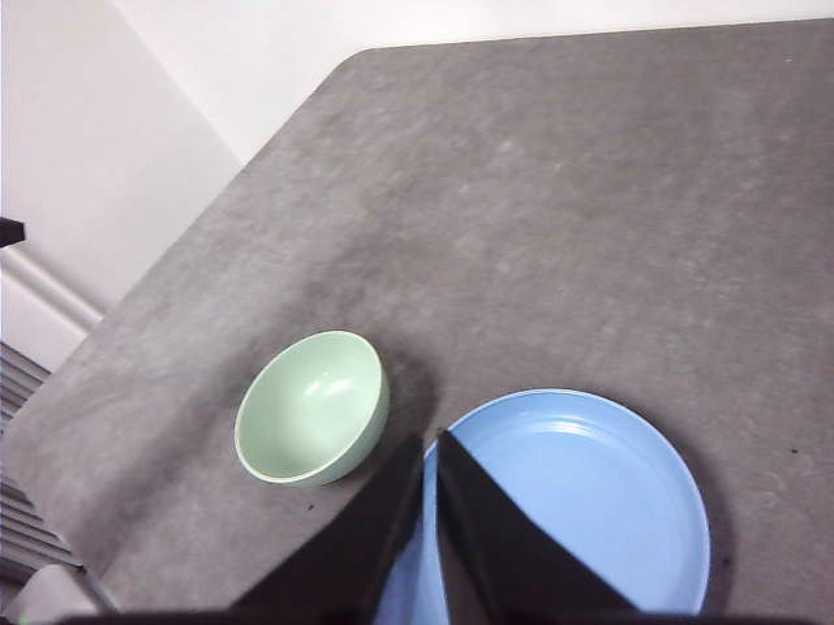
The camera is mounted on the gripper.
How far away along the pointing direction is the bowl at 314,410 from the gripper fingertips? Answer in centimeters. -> 35.8cm
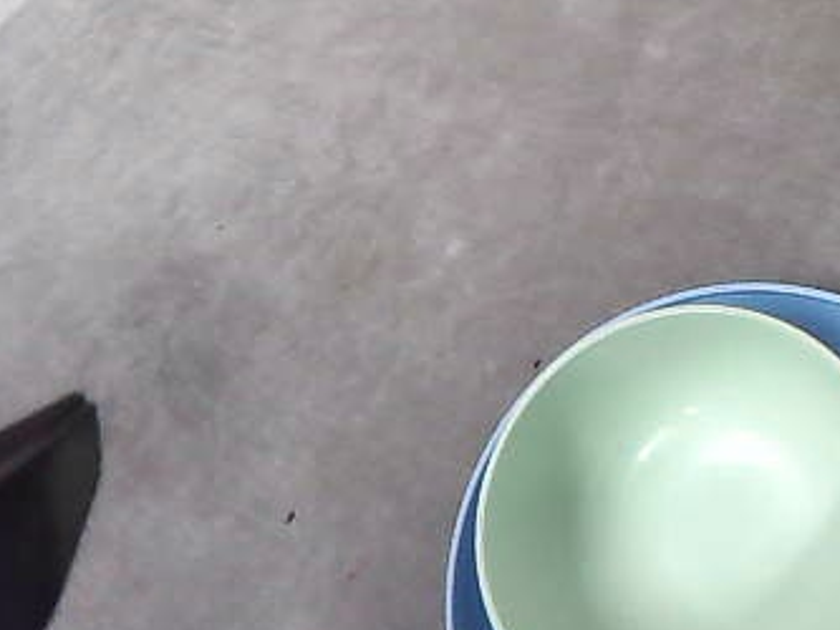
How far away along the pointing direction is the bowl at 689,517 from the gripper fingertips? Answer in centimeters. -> 22.4cm
